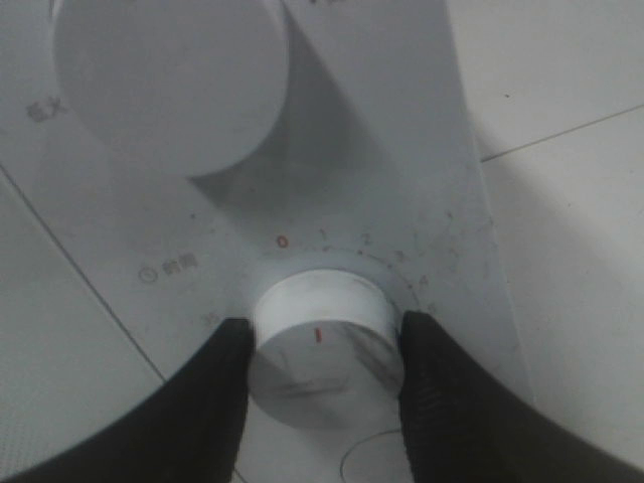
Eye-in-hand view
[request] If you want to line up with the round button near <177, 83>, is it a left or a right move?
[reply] Left.
